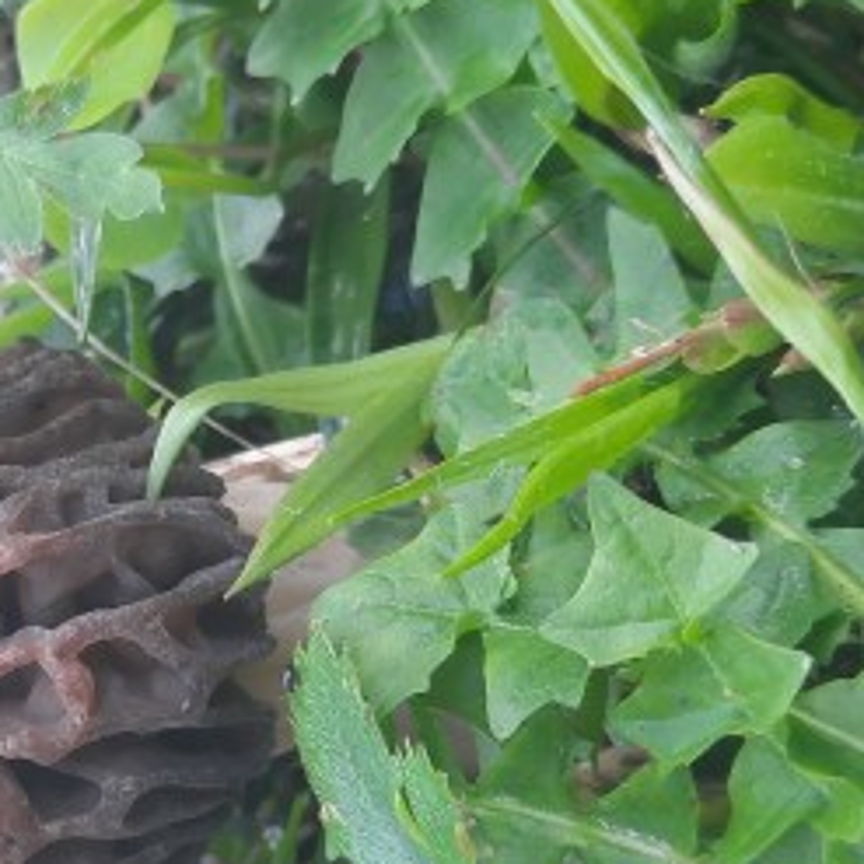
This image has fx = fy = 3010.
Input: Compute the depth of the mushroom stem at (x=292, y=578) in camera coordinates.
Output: Seen from the camera, the mushroom stem at (x=292, y=578) lies at a depth of 0.237 m.
